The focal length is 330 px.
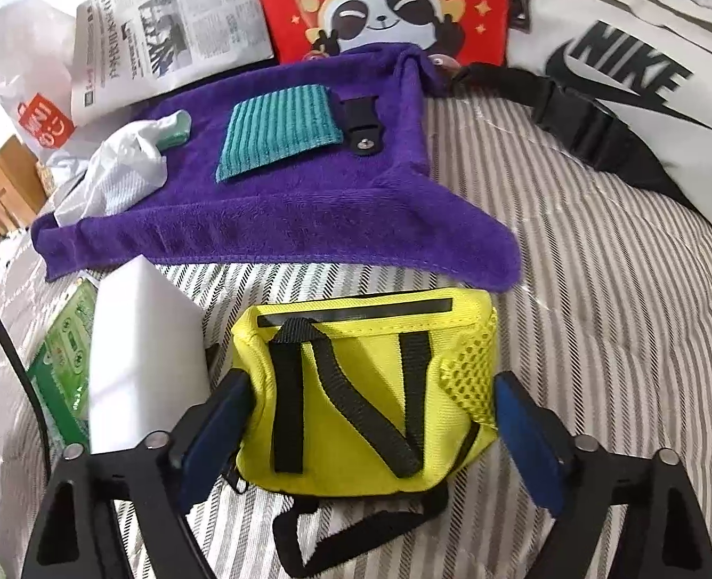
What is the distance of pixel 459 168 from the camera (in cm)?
19.0

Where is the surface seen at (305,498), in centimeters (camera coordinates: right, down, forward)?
(-2.0, 7.9, 10.5)

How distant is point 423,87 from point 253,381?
26.2 cm

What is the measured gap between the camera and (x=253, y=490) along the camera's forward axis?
110 mm

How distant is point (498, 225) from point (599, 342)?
7.2 centimetres

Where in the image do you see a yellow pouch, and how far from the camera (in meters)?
(365, 391), 0.111 meters

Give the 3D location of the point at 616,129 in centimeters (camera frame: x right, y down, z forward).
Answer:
(17.1, -10.6, 14.6)

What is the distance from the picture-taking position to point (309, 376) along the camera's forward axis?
0.113 metres

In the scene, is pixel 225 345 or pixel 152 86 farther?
pixel 152 86

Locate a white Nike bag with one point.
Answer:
(647,65)

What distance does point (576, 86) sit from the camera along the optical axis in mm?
171

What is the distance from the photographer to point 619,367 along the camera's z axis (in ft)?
0.353

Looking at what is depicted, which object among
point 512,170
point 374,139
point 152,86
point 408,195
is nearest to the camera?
point 408,195

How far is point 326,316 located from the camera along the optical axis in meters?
0.118

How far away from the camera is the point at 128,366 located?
0.089m

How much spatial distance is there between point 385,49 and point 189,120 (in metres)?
0.204

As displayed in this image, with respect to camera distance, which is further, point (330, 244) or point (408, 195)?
point (330, 244)

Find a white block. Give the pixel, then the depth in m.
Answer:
(146, 348), 0.096 m

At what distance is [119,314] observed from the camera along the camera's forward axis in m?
0.102

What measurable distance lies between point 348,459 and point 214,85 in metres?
0.359
